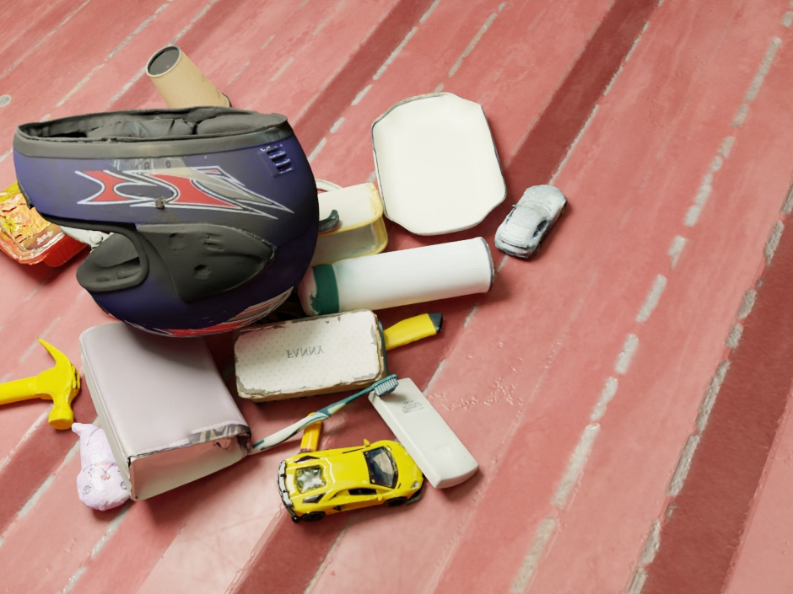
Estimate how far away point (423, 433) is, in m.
0.817
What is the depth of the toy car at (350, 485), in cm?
80.3
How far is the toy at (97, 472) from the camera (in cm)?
87.7
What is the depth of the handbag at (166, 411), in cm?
87.9
